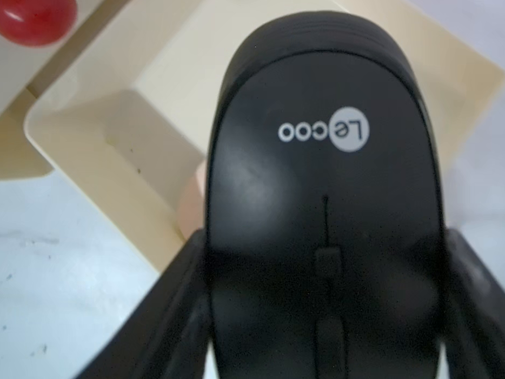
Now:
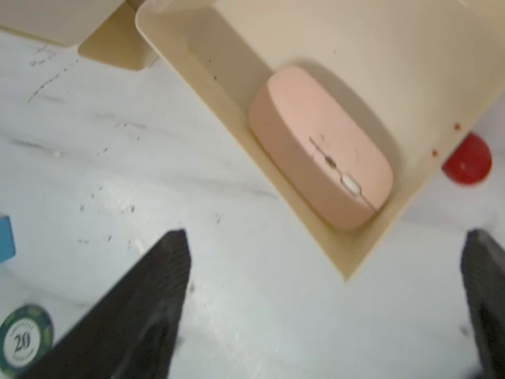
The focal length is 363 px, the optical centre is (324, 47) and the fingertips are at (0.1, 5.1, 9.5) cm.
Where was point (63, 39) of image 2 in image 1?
out of view
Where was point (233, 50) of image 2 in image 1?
[157, 134]
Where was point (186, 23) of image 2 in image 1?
[100, 111]
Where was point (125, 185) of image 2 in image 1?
[34, 318]
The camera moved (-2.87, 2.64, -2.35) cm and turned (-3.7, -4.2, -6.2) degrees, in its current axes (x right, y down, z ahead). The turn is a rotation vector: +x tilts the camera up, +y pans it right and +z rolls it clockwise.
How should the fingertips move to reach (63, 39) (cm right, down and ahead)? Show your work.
In image 1: out of view, so can't triangulate
Estimated depth ~ 20.4 cm
Right of the camera = (x - centre x) * depth / focal length = (63 - 324) * 20.4 / 363 = -14.7 cm
Down from the camera = (y - centre y) * depth / focal length = (39 - 47) * 20.4 / 363 = -0.4 cm
From the fingertips = (right, down, depth) - fingertips = (-14.7, -0.4, 20.4) - (0.1, 5.1, 9.5) = (-14.8, -5.5, 10.9) cm
Between the fingers? no
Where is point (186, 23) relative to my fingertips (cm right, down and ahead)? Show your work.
In image 1: (100, 111)
Lens distortion: small
With the camera's turn undone = (100, 111) rotated by (3.7, 4.2, 6.2) degrees = (133, 63)
Shift in x = 133 - 186 = -53 px
Pixels from centre = 133 - 324 = -191 px
Depth = (focal length * move right - pixels from centre * move ahead) / shift = (363 * (-2.87) - (-191) * (-2.35)) / (-53) = (-1041.81 - 448.85) / (-53) = -1490.66 / (-53) = 28.1 cm
Right of the camera ~ -10.7 cm
Down from the camera ~ -1.7 cm
From the fingertips = (right, down, depth) - fingertips = (-10.7, -1.7, 28.1) - (0.1, 5.1, 9.5) = (-10.8, -6.8, 18.6) cm
Between the fingers? no
